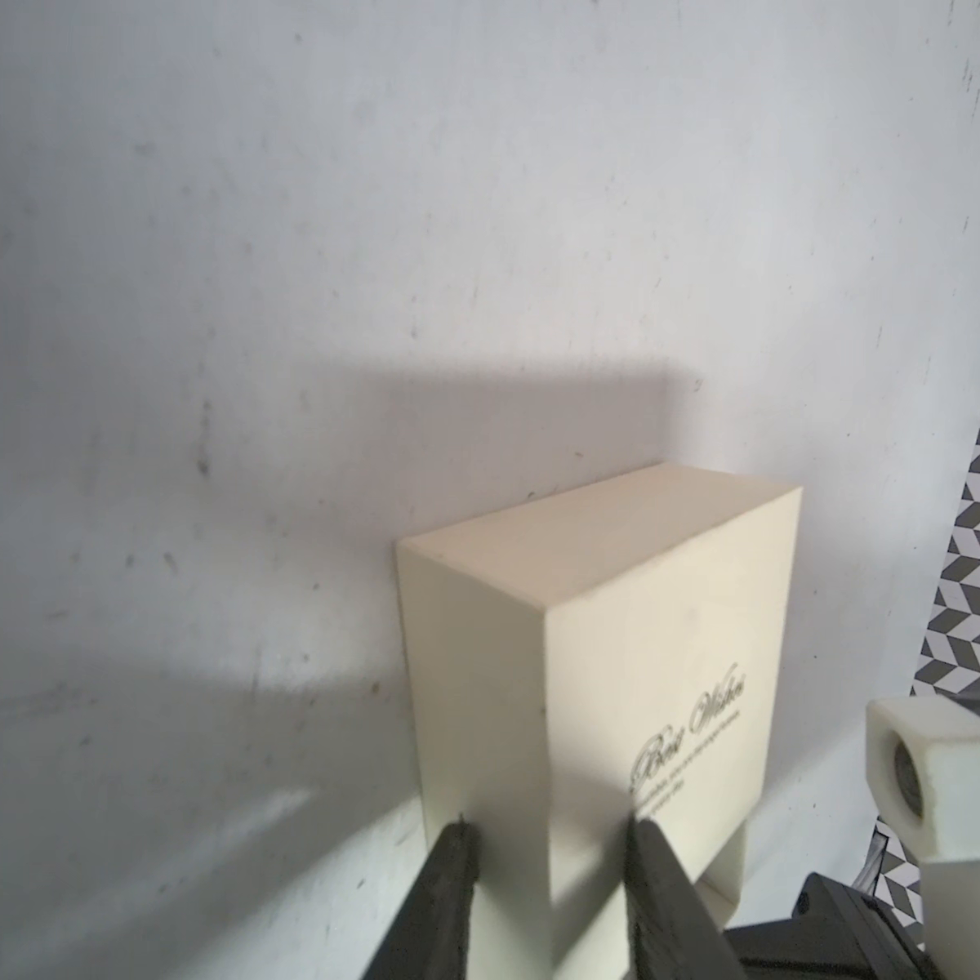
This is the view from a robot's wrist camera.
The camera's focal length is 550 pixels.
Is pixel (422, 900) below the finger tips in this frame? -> yes
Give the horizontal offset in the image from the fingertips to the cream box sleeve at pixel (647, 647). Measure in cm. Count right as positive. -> +2.1
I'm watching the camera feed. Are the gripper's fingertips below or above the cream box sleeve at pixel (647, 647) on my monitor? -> below
